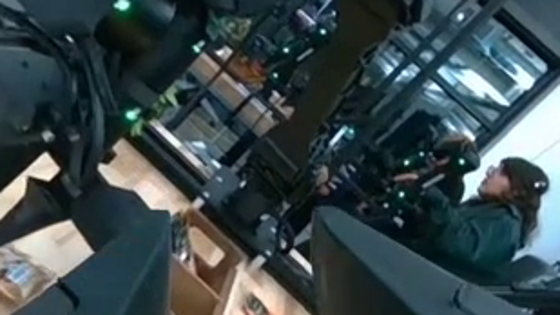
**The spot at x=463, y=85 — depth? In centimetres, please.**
Approximately 372.6 cm

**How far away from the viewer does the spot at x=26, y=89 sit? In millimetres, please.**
Approximately 298 mm

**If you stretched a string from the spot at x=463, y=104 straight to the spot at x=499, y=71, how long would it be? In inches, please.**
Approximately 10.9 in

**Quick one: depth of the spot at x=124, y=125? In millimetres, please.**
Approximately 351 mm

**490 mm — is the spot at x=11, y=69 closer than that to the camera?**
Yes

